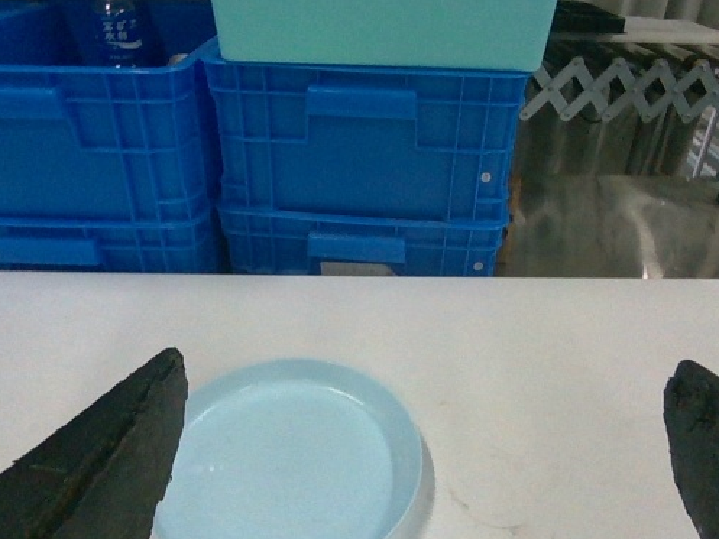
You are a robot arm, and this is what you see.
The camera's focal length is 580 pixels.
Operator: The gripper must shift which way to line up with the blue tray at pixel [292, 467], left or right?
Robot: left
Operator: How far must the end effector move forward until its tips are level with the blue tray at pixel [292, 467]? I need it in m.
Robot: 0.183
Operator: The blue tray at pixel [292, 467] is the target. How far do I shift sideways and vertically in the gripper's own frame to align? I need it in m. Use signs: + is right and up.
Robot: [-0.066, -0.258]
